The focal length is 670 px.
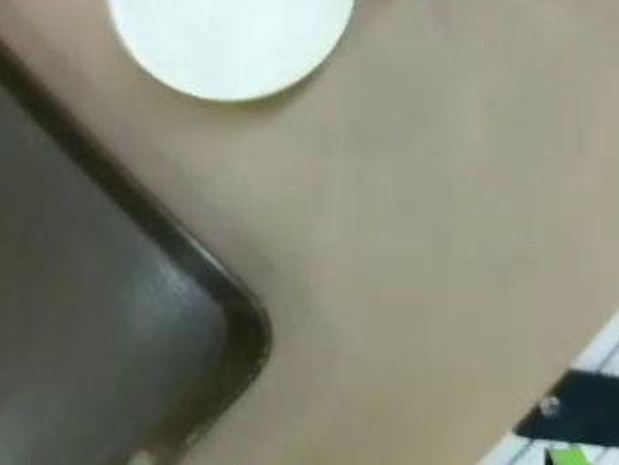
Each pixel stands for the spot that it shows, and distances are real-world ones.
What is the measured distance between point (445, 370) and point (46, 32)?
0.936 ft

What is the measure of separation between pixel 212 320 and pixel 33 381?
3.96 inches

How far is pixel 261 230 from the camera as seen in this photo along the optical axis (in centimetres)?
34.5

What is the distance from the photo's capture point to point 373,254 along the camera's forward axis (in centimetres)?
35.6

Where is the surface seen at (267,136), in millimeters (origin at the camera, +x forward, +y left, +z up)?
(344, 22, 50)

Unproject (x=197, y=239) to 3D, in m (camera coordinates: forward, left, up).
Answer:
(0.337, 0.057, -0.004)

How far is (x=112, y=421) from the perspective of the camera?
1.087 ft

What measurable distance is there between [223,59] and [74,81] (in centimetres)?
8.0

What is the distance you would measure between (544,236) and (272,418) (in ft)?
0.61

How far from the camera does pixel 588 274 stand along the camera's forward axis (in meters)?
0.38

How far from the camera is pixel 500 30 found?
367mm

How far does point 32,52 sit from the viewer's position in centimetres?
32.1

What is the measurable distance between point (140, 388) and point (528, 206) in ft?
0.78

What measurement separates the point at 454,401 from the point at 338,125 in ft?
0.55

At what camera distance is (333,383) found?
35.4 cm

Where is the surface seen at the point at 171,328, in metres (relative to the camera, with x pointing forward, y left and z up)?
(0.336, 0.071, -0.049)

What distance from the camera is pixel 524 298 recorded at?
373 millimetres

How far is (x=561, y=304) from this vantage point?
0.38 metres
